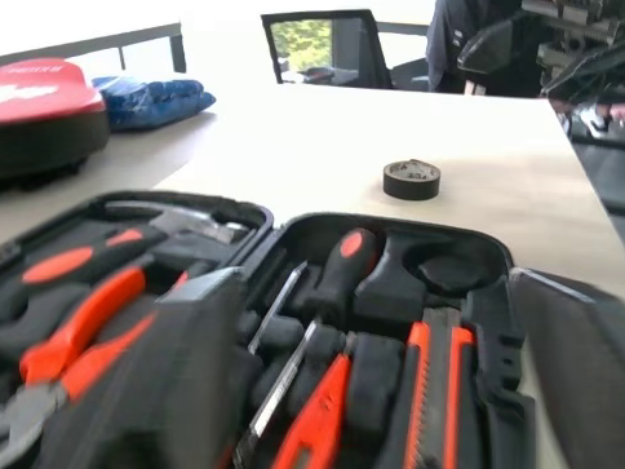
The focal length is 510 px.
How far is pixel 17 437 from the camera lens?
0.588 feet

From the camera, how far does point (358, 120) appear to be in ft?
2.118

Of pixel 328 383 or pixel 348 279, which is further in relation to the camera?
pixel 348 279

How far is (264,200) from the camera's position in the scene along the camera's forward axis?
0.428m

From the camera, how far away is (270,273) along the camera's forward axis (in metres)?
0.280

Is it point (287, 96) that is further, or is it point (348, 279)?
point (287, 96)

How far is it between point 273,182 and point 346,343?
25.8 cm

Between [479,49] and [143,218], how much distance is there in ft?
0.820

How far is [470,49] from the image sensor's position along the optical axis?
34.3cm

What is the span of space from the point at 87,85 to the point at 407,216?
1.151 ft

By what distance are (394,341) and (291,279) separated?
77mm

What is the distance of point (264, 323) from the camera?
240 mm

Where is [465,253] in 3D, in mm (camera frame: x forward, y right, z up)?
(302, 91, -12)

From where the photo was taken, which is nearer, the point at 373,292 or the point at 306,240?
the point at 373,292

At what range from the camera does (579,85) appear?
0.350 m

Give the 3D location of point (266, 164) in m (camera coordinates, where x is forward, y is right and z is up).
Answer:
(0.506, -0.044, 0.067)

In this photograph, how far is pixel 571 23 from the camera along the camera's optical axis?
1.097ft

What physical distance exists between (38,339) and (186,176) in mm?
274

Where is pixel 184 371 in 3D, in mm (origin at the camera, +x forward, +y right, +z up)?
(71, -18, -19)

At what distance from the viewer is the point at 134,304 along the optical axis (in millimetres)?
259

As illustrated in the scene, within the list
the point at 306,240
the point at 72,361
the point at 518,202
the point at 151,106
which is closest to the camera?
the point at 72,361

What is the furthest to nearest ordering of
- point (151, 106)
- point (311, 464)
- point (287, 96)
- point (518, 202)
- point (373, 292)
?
point (287, 96)
point (151, 106)
point (518, 202)
point (373, 292)
point (311, 464)

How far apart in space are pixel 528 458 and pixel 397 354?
0.067 meters
